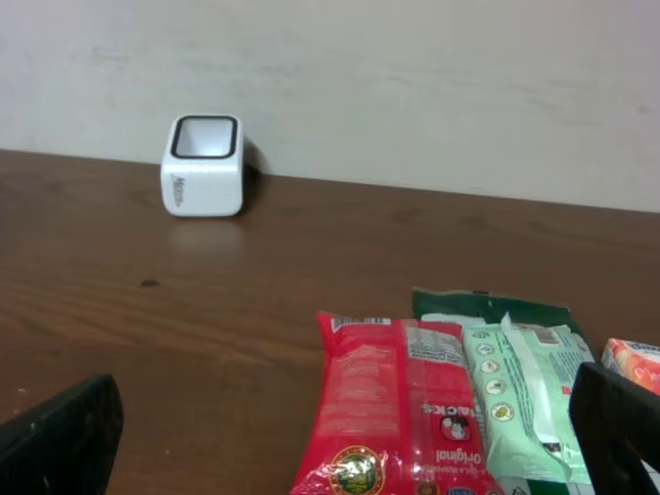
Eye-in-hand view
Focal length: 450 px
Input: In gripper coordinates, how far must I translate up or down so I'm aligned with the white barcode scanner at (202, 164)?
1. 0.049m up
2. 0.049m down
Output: 2.
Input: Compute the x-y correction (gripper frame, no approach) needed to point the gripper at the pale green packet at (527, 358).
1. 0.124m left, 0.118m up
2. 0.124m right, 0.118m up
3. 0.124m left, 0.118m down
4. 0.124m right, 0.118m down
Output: 4.
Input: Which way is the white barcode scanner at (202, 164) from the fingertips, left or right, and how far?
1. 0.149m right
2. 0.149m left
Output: 2.
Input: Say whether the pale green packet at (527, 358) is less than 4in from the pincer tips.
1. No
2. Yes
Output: 1.
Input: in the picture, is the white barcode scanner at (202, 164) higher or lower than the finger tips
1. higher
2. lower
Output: 1.
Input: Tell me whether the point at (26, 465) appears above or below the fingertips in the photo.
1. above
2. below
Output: 2.
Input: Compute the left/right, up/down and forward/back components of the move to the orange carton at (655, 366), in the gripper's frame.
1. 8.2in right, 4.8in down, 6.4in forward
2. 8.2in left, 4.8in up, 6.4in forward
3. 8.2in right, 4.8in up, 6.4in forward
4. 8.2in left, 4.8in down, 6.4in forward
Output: 1.
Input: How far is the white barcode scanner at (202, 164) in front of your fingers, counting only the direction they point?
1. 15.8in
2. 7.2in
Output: 1.
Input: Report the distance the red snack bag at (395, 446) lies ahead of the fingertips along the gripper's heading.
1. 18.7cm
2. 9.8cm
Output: 2.
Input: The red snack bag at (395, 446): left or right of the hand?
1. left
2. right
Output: 2.
